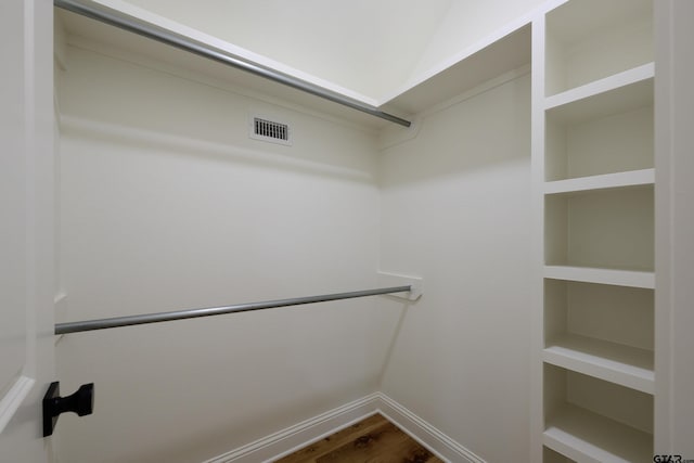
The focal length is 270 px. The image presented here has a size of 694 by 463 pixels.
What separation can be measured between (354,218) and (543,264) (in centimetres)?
119

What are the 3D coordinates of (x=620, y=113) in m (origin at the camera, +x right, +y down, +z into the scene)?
(1.00, -0.43, 0.97)

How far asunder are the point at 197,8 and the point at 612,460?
2280 millimetres

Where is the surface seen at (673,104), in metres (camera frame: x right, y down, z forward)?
(0.33, -0.13, 0.27)

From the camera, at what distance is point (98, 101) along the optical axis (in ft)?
3.76

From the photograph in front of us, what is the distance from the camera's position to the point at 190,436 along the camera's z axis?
1.32 metres

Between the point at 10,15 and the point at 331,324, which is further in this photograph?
the point at 331,324

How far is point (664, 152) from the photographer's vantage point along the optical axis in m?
0.28

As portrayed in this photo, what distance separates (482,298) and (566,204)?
59cm

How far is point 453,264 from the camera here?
1534 millimetres

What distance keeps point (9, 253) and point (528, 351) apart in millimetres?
1613

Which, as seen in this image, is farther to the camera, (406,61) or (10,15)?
(406,61)

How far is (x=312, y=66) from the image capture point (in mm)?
1598

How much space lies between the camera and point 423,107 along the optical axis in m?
1.68

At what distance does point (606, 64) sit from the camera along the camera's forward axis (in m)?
1.00

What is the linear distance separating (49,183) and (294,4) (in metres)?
1.38

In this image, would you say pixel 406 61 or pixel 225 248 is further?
pixel 406 61

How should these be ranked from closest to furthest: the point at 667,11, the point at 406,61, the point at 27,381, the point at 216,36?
the point at 667,11
the point at 27,381
the point at 216,36
the point at 406,61

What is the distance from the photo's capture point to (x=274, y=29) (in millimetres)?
1387

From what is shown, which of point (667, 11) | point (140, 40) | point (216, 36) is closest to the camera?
point (667, 11)

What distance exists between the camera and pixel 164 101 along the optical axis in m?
1.29

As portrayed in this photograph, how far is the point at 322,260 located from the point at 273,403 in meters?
0.88

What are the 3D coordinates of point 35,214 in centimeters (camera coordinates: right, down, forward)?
(-45, -2, 38)
